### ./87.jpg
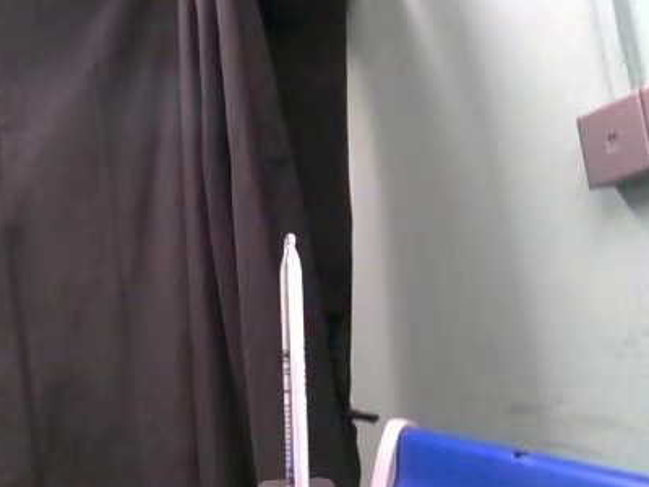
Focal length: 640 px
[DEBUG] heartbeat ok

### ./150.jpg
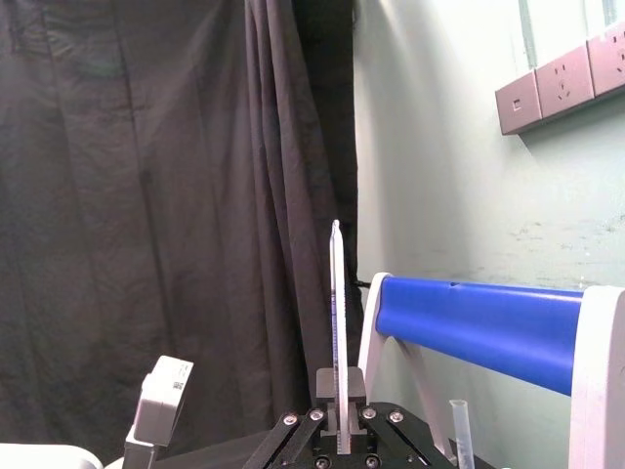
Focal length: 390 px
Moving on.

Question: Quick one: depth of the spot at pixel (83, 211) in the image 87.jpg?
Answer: around 113.7cm

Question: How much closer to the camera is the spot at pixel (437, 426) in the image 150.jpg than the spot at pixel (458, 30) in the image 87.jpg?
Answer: 51.5cm

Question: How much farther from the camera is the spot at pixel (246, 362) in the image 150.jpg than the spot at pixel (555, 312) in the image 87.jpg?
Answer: 23.5cm

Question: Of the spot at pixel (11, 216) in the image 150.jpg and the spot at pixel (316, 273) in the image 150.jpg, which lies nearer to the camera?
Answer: the spot at pixel (316, 273) in the image 150.jpg

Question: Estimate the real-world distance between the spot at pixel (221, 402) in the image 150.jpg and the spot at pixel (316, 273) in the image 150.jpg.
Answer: around 54.8cm

